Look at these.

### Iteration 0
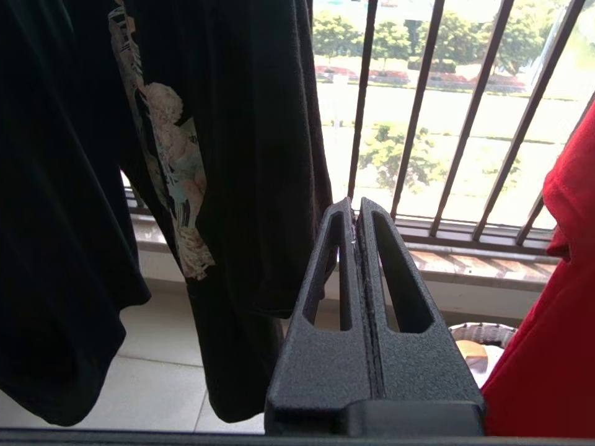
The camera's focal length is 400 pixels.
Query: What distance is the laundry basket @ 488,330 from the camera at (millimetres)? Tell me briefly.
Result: 961 mm from the camera.
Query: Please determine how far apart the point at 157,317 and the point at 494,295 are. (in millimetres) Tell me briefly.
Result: Close to 1114 mm.

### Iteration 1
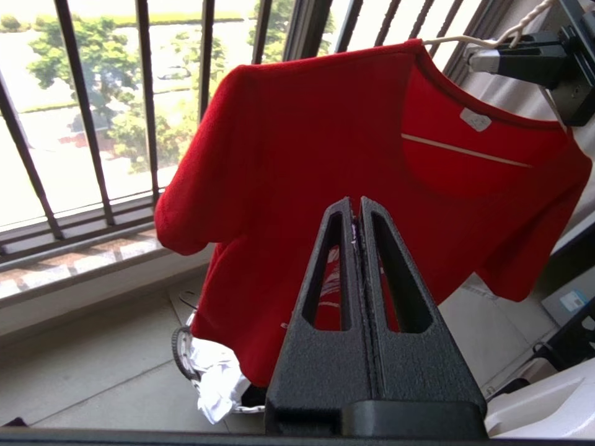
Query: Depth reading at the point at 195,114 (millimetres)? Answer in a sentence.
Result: That's 1063 mm.
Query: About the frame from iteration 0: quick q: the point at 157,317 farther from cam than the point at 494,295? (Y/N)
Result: Y

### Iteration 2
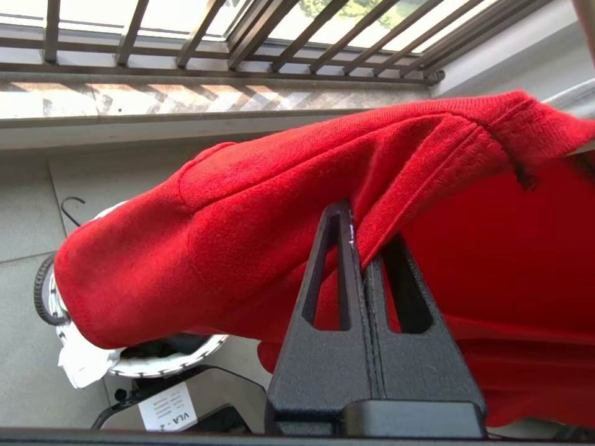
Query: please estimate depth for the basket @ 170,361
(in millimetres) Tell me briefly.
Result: About 850 mm from the camera.
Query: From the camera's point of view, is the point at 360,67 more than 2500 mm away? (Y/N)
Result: N
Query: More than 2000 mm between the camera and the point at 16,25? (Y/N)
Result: N
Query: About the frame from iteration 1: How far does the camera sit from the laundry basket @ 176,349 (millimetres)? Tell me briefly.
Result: Depth: 1016 mm.

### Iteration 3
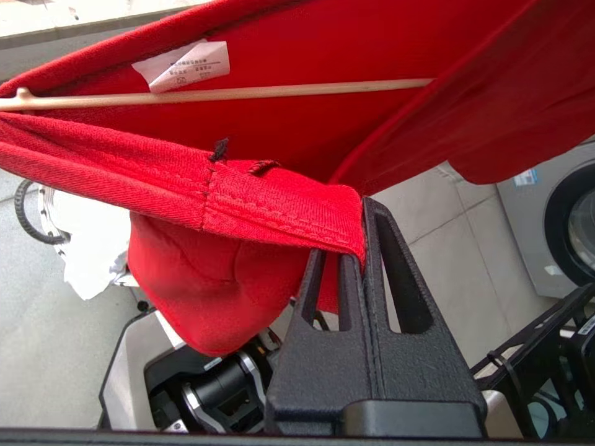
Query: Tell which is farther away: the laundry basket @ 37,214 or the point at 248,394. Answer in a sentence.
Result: That would be the point at 248,394.
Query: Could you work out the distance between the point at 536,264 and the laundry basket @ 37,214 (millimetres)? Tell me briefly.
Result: Just about 1741 mm.
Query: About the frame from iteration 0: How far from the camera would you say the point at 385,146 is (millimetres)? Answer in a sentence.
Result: The camera is 1075 mm from the point at 385,146.
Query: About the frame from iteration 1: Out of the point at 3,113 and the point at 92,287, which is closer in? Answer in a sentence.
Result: It's the point at 3,113.
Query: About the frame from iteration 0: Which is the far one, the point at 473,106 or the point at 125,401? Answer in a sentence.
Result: The point at 125,401 is farther.
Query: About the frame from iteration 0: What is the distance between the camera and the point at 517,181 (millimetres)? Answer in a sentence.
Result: The camera is 1068 mm from the point at 517,181.
